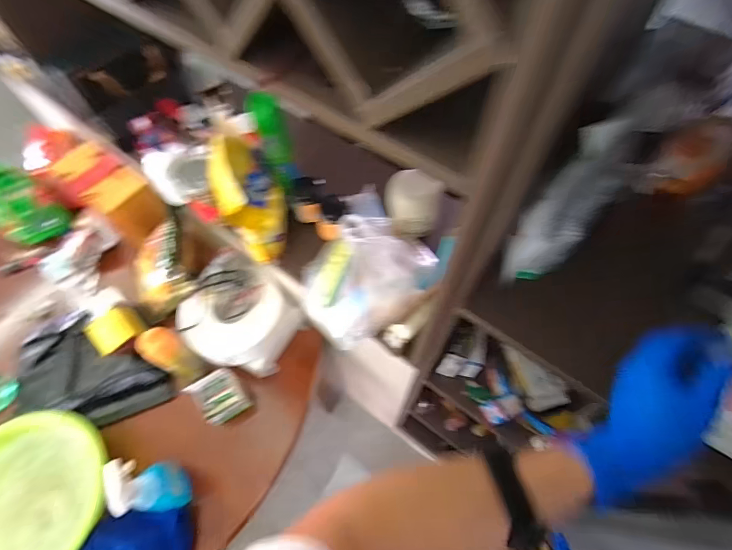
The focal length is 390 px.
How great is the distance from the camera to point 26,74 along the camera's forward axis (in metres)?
1.122

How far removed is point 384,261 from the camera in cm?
68.9

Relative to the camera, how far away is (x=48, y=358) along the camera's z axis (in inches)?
39.23

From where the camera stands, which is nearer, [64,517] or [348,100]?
[348,100]

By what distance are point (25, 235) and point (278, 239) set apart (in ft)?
2.783

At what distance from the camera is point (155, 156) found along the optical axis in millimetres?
815

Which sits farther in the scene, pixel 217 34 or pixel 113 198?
pixel 113 198

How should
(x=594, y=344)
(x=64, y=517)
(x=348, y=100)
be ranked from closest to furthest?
(x=348, y=100)
(x=594, y=344)
(x=64, y=517)

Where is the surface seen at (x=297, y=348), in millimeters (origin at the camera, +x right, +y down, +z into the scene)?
(-176, 189, 988)

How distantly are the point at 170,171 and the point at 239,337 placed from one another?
0.394m

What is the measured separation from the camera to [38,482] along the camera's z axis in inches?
32.80

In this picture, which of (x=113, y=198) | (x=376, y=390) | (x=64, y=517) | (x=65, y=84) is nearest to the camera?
(x=64, y=517)

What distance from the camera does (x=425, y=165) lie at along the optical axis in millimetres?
331

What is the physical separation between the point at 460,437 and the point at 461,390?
383 millimetres

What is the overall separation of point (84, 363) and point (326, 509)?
1060 mm

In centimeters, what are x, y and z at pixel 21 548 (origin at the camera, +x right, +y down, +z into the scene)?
(-67.3, 53.3, 75.3)

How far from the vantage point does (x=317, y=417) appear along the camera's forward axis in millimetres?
1517

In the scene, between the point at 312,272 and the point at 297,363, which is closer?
the point at 312,272

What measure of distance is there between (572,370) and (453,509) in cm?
46.5

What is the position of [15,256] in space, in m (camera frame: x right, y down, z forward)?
(-1.008, -0.053, 1.107)

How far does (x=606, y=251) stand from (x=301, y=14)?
1.780 ft

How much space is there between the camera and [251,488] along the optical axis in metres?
0.886

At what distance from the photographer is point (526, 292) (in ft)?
2.412
